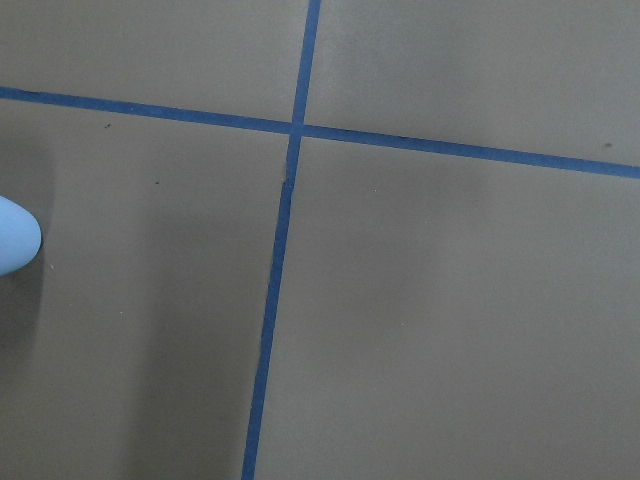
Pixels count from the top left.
Pixel (94, 178) — depth, in cm? -> 39.0cm
How much distance separates the camera from pixel (147, 210), in cm? -> 38.7cm
Could you estimate how far pixel (19, 46) is from the camera, in cm? -> 39.6cm
Camera distance of pixel (273, 242), in cm? -> 38.5cm
